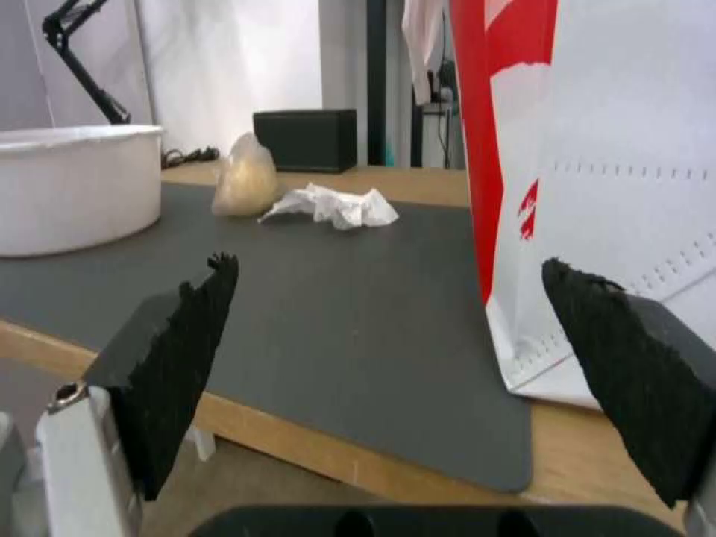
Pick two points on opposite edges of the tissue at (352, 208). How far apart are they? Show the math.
Real size ≈ 15.3 cm
Edges: (278, 201), (397, 213)
Size in pixels = sqrt((397 - 278)^2 + (213 - 201)^2) = 120 px
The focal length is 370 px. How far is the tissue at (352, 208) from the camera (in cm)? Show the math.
Depth = focal length * real size / size in pixels = 370 * 15.3 / 120 = 47.2 cm
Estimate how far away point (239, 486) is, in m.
1.18
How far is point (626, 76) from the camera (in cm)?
15.4
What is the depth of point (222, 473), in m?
1.22
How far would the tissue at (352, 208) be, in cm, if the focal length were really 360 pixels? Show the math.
Depth = focal length * real size / size in pixels = 360 * 15.3 / 120 = 45.9 cm
